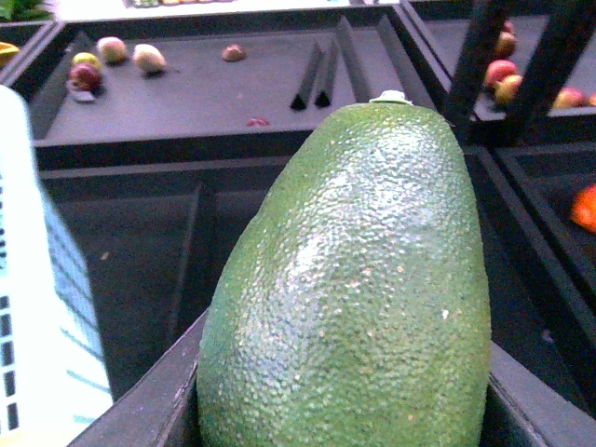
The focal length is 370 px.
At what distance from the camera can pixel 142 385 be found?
0.214 ft

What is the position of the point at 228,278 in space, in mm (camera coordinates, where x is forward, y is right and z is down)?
(69, -13, 9)

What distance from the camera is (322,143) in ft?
0.251

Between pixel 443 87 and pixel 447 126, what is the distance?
0.915 m

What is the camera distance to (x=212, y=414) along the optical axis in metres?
0.061

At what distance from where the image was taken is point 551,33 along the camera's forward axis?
0.632 metres

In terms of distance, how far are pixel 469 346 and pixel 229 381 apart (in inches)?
1.57

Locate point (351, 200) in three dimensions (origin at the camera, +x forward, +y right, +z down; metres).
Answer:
(0.065, 0.009, -0.005)

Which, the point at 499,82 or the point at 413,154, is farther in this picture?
the point at 499,82

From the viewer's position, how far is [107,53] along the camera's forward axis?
1180 millimetres

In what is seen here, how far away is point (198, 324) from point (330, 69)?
1133 mm

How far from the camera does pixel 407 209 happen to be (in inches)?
2.55

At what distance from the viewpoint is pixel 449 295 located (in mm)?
62

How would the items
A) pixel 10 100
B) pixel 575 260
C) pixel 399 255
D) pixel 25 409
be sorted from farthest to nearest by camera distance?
1. pixel 575 260
2. pixel 10 100
3. pixel 25 409
4. pixel 399 255

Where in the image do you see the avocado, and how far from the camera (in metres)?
(354, 279), 0.060 metres

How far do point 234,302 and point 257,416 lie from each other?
19 millimetres

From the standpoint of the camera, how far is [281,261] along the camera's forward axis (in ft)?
0.208

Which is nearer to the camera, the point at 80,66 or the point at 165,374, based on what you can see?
the point at 165,374
